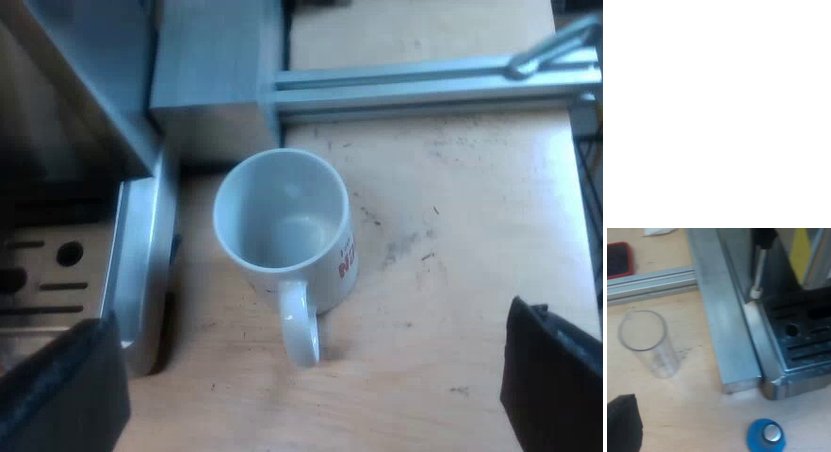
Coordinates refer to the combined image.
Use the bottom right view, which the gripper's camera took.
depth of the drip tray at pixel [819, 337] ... 37 centimeters.
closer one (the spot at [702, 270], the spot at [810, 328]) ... The spot at [810, 328].
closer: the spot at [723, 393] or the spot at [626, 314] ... The spot at [723, 393].
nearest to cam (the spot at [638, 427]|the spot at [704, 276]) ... The spot at [638, 427].
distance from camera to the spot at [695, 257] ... 45 centimeters.
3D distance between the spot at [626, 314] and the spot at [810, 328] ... 29 centimeters.
